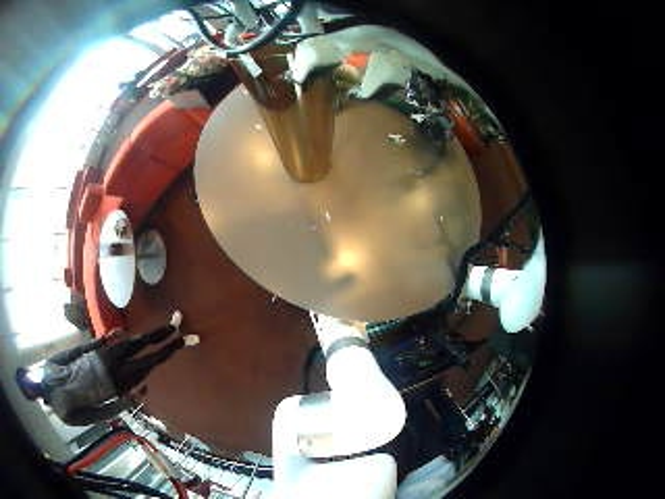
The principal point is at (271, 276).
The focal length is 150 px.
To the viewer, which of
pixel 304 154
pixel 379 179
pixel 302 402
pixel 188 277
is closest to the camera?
pixel 302 402

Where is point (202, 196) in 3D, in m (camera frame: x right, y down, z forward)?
(-0.183, -0.217, 0.369)

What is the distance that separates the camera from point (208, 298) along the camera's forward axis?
131.0 cm

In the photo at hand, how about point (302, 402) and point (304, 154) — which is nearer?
point (302, 402)

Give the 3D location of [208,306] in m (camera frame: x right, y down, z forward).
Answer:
(-0.552, 0.268, 1.321)

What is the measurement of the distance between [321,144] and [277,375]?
1.499m

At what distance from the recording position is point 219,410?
150.8 cm

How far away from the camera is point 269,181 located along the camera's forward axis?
1.058 ft

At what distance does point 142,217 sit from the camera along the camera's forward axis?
137.8cm

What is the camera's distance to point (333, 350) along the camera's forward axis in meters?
0.250

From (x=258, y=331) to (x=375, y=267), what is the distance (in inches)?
42.94

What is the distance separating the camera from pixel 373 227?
28.0 cm

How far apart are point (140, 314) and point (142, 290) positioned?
0.395m

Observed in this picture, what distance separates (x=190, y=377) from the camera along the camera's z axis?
1.541 meters

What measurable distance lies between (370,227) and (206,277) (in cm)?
127.1

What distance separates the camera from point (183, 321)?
1.431m

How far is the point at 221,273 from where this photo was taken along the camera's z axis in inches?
49.13

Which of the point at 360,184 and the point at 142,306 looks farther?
the point at 142,306

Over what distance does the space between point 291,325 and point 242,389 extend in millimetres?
930

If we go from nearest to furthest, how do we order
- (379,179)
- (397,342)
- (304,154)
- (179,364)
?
(304,154) < (379,179) < (397,342) < (179,364)

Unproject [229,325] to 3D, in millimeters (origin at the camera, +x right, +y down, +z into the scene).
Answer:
(-354, 422, 1286)

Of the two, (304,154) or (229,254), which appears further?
(229,254)

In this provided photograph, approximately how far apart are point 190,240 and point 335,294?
53.75 inches
